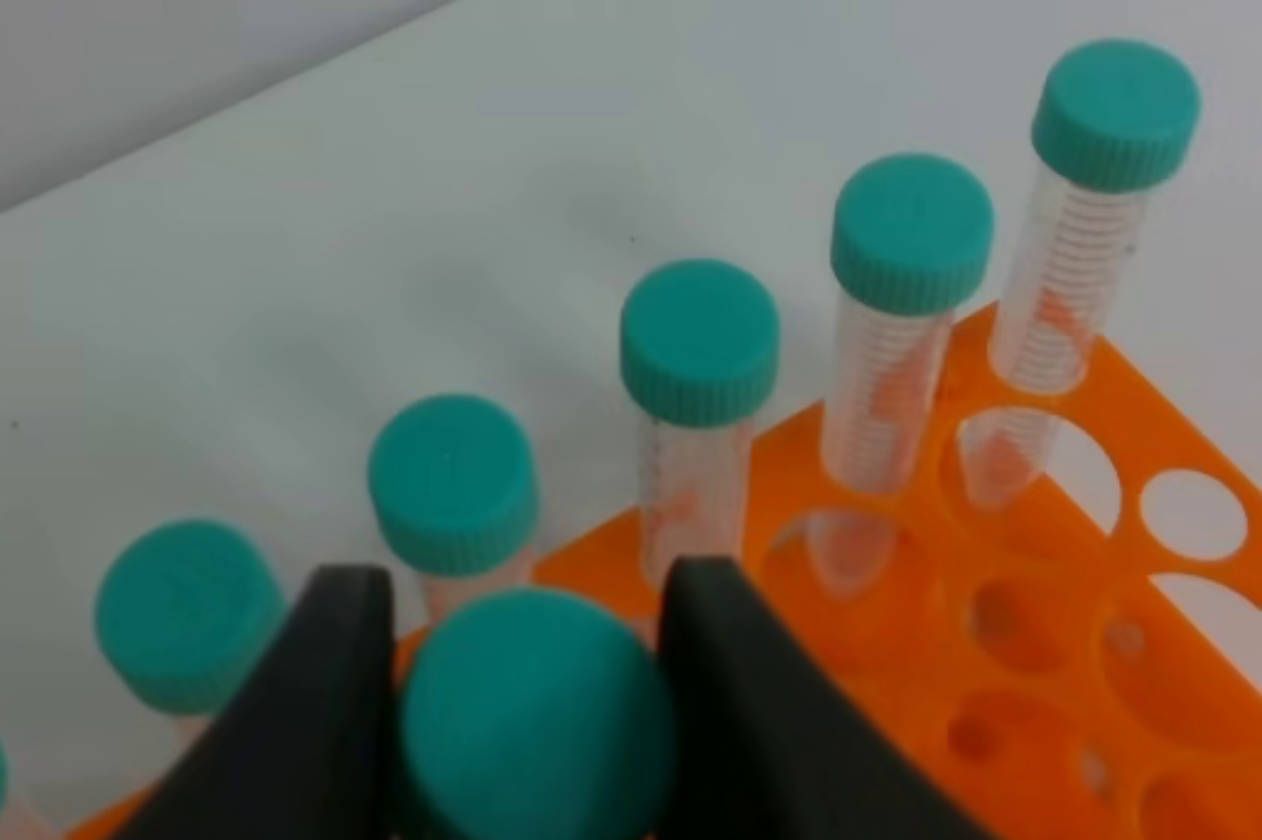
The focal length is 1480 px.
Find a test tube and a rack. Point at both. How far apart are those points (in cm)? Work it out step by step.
Test tube: pixel (531, 725), depth ≈ 10.2 cm
Rack: pixel (1066, 693), depth ≈ 23.2 cm
Offset in the image plane ≈ 9.2 cm
Depth offset = 23.2 − 10.2 = 13.0 cm
Total distance = √(offset in the image plane² + depth offset²) = √(9.2² + 13.0²) = 15.9 cm
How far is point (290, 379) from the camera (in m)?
0.35
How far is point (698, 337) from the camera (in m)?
0.20
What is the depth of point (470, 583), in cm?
19.1
